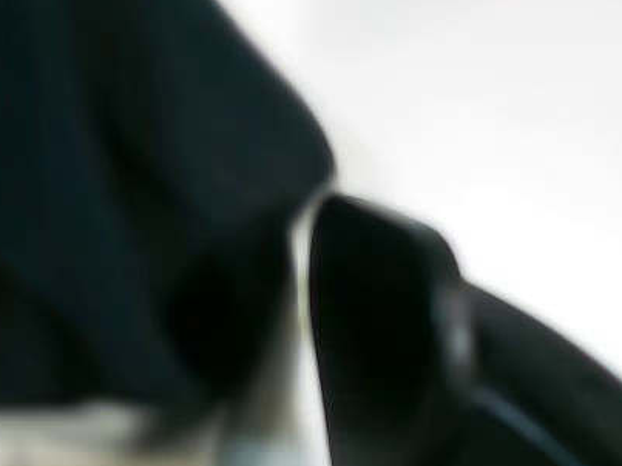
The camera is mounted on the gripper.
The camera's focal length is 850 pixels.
distance from camera to the point at (141, 426) (centimeters)? Roughly is fine. -> 12 centimetres
Quick one: depth of the point at (133, 335) (centimeters)? Roughly is fine. -> 12 centimetres
Report the depth value at the point at (20, 307). Use centimeters. Roughly is fine. -> 12 centimetres
The point at (73, 283): more than 20 centimetres from the lens or not? Return a boolean. -> false
What's the camera's distance to the point at (235, 310) (centimeters)? Roughly is fine. -> 12 centimetres
I want to know how far the point at (96, 432) is from the camera. Use centimeters. Roughly is fine. -> 12 centimetres
For this image, is the point at (525, 113) less than 7 centimetres away from the camera? Return a boolean. -> false
